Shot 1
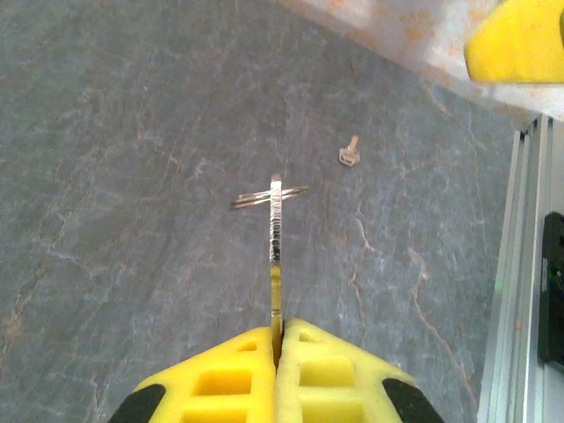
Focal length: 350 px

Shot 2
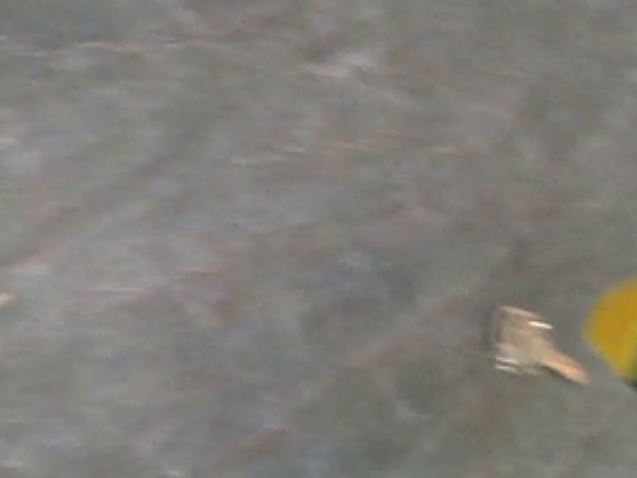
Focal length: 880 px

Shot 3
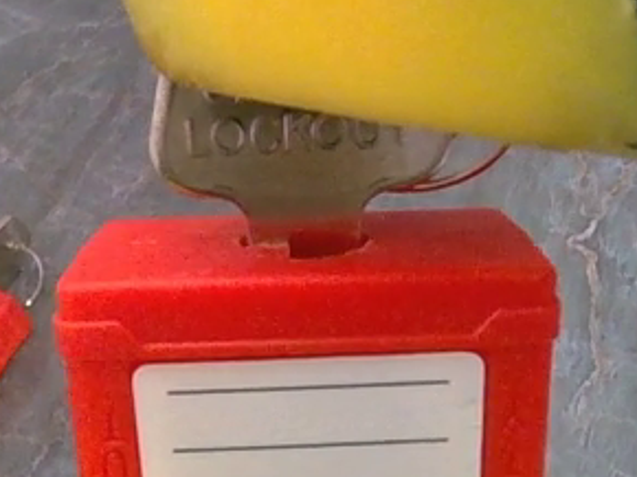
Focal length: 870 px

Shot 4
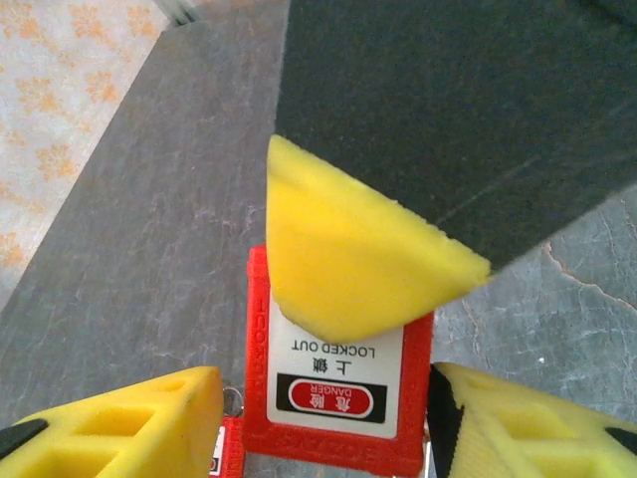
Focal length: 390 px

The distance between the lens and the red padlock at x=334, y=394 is 8.6 centimeters.
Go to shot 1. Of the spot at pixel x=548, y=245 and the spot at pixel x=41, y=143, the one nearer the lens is the spot at pixel x=41, y=143.
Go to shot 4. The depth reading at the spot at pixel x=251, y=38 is 53.4 centimeters.
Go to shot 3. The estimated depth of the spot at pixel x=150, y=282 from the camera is 6.4 centimeters.
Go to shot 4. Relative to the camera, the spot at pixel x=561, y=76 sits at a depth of 4.1 centimeters.
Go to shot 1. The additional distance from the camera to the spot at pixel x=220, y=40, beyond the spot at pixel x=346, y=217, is 11.1 centimeters.
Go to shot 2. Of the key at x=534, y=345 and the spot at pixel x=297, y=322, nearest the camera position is the spot at pixel x=297, y=322.
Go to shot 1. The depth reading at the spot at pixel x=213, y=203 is 34.3 centimeters.
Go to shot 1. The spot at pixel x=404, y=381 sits 6.2 centimeters from the camera.
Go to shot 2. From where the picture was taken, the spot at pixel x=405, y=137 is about 32.3 centimeters away.
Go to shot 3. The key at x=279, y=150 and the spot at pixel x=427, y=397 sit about 2.2 centimeters from each other.
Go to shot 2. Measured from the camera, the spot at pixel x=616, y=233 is 38.9 centimeters away.
